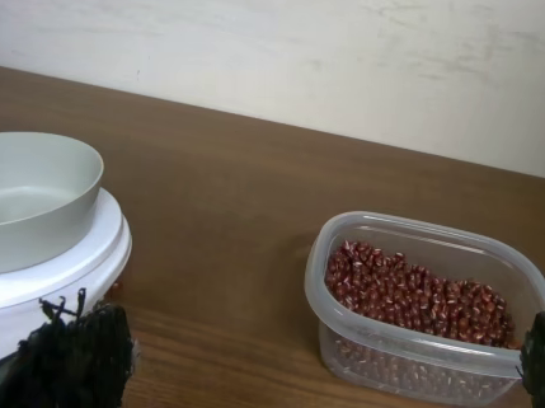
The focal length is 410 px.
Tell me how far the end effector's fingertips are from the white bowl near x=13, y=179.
From the end effector fingertips to the white bowl near x=13, y=179 it is 0.330 meters.
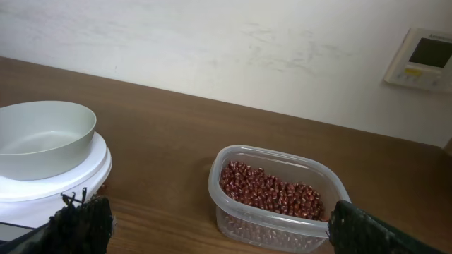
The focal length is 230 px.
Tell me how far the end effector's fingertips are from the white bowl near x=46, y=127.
From the end effector fingertips to the white bowl near x=46, y=127 it is 0.330 meters.
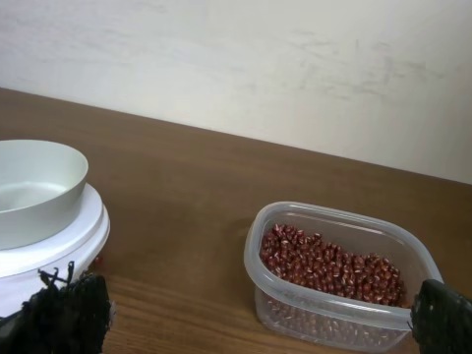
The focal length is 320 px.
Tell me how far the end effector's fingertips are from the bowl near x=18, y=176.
From the end effector fingertips to the bowl near x=18, y=176 it is 0.330 meters.
